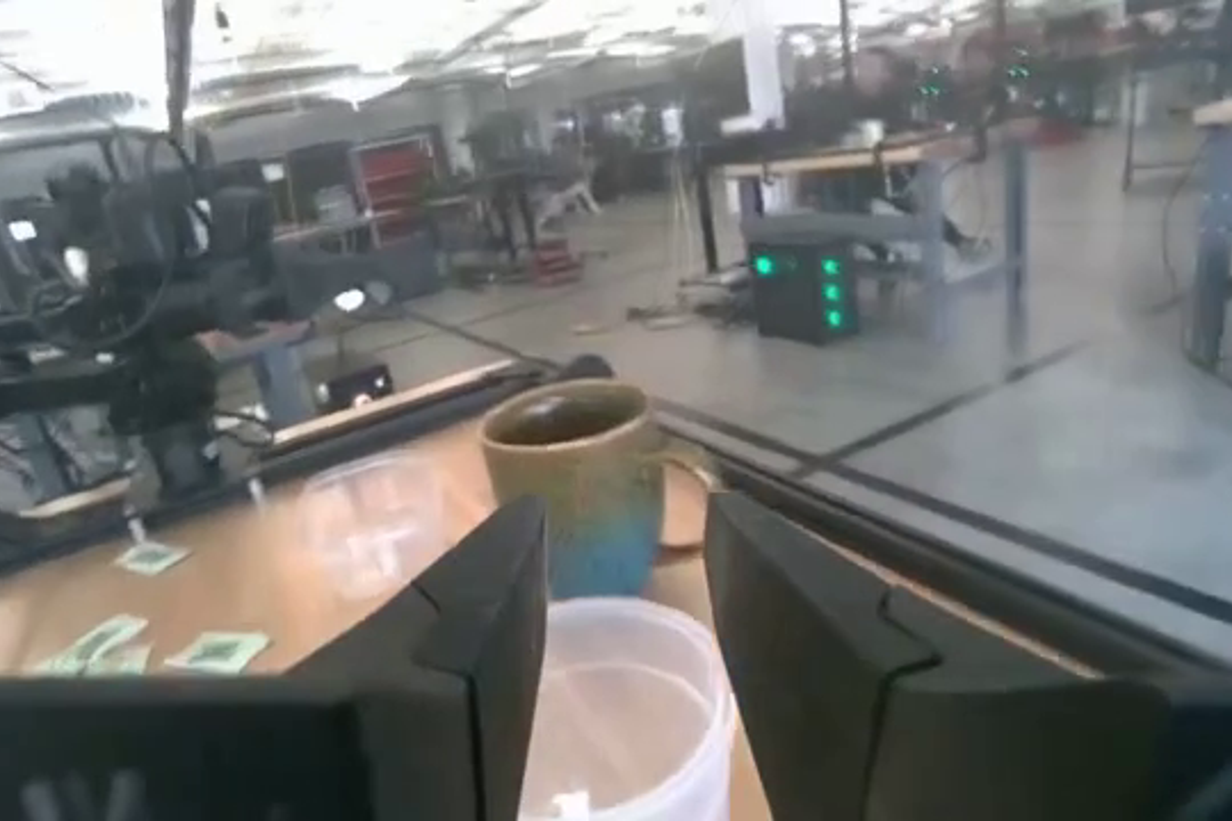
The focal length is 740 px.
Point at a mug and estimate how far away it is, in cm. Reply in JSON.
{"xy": [578, 484], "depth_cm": 38.3}
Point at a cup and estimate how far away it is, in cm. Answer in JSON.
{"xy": [603, 701], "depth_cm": 29.5}
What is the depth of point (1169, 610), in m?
1.543
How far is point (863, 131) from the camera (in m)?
3.458
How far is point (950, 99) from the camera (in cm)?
316.3
